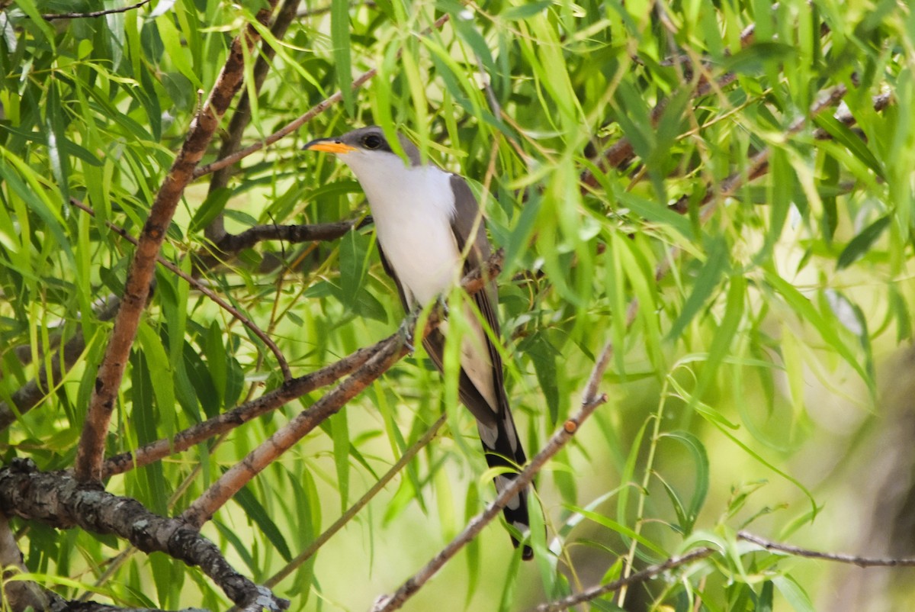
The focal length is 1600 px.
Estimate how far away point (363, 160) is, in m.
0.952
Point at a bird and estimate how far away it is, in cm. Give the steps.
Location: (431, 268)
Opposite edges: (376, 126), (530, 558)
Apparent size = √((530 − 376)² + (558 − 126)²) = 459 px
True size ≈ 28.6 cm
Depth = focal length × true size ÷ apparent size = 1600 × 28.6 ÷ 459 = 99.7 cm
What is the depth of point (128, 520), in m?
0.736
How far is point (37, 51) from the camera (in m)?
0.743
